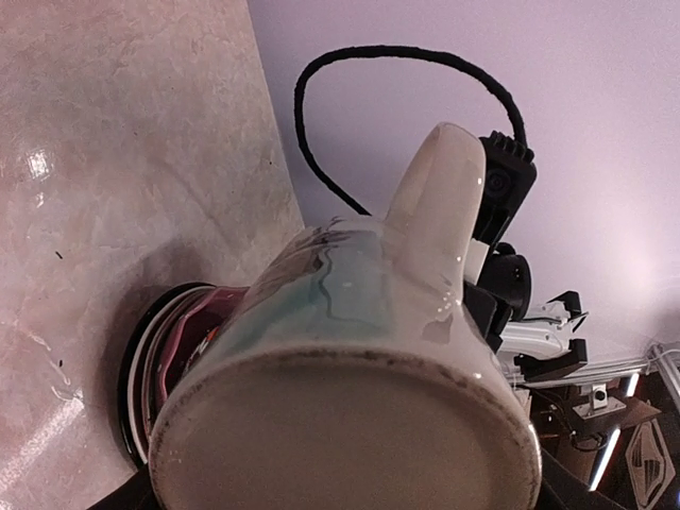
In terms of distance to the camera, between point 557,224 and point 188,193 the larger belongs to point 557,224.
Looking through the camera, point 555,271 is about 0.644 m away.
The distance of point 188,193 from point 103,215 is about 0.121 m.
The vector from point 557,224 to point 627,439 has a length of 4.456 m.
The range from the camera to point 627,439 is 3.119 m.
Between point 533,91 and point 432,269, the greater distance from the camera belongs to point 533,91.
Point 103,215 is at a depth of 0.279 m.
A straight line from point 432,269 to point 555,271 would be 0.685 m long.
